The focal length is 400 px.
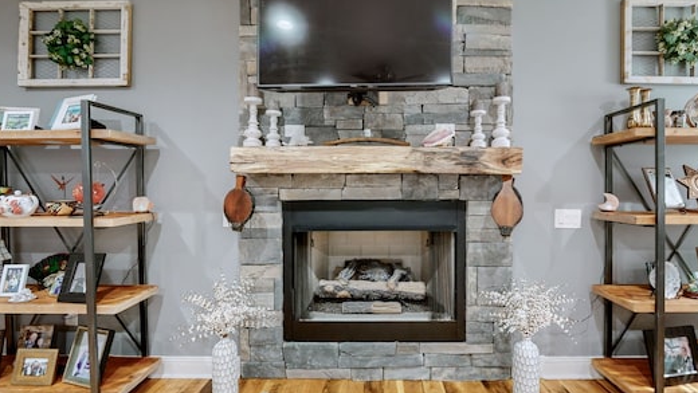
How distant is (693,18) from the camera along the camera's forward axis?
2.12 m

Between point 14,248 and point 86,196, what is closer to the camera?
point 86,196

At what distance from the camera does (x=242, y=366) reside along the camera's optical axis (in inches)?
95.1

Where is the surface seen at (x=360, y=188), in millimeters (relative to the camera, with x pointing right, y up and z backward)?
(73, 49, -2339)

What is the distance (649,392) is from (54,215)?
10.6 feet

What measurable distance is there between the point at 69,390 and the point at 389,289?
1791 mm

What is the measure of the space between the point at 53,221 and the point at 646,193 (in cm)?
332

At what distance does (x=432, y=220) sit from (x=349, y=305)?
75cm

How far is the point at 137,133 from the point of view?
8.09 feet

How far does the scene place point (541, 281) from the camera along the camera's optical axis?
2.35 m

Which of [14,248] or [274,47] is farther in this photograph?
[14,248]

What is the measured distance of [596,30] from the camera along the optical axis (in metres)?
2.27

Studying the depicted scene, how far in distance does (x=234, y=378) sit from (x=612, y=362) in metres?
2.17

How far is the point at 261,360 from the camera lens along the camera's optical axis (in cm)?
241

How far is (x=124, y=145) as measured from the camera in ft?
8.11

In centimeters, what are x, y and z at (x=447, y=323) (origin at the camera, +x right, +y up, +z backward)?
(58, -75, -230)

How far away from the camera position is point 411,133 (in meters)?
2.32

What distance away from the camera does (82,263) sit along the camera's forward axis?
227cm

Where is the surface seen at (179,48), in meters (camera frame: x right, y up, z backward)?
(-1.04, 0.91, -2.48)

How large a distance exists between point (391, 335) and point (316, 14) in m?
1.87

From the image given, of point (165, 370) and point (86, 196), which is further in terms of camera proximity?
point (165, 370)
